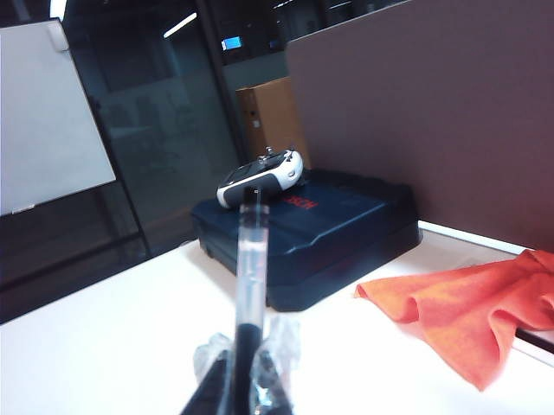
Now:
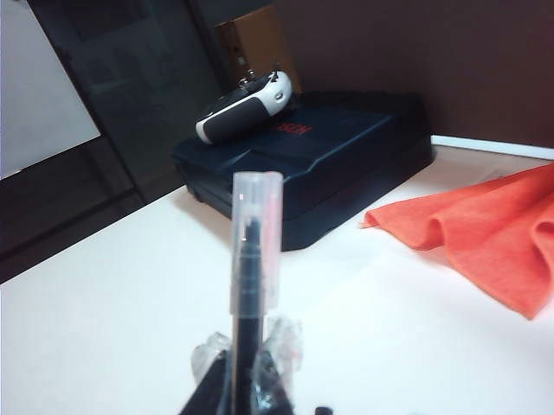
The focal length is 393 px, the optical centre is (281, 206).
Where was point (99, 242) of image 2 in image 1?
[114, 285]
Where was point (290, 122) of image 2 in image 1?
[299, 196]
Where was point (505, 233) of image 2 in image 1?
[471, 315]
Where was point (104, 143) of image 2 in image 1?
[117, 185]
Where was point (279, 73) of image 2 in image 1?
[293, 154]
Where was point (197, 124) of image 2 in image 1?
[219, 190]
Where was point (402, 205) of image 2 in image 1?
[388, 281]
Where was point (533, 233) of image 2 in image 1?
[490, 318]
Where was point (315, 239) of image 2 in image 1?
[312, 303]
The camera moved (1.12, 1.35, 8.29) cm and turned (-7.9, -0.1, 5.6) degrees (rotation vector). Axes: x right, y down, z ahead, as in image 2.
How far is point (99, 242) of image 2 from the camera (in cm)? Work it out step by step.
In image 1: (114, 285)
Lens distortion: small
Without the rotation = (114, 285) rotated by (7.9, 0.1, -5.6) degrees = (124, 245)
Shift in x = 124 - 99 = 25 px
Pixels from centre = 124 - 281 = -157 px
Depth = (focal length * move right - pixels from centre * move ahead) / shift = (393 * 1.12 - (-157) * 8.29) / 25 = (440.16 - (-1301.53)) / 25 = 1741.69 / 25 = 69.7 cm
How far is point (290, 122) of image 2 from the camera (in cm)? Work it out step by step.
In image 1: (299, 196)
Lens distortion: small
Without the rotation = (299, 196) rotated by (7.9, 0.1, -5.6) degrees = (296, 140)
Shift in y = 140 - 122 = 18 px
Pixels from centre = 140 - 206 = -66 px
Depth = (focal length * move down - pixels from centre * move ahead) / shift = (393 * 1.35 - (-66) * 8.29) / 18 = (530.55 - (-547.14)) / 18 = 1077.69 / 18 = 59.9 cm
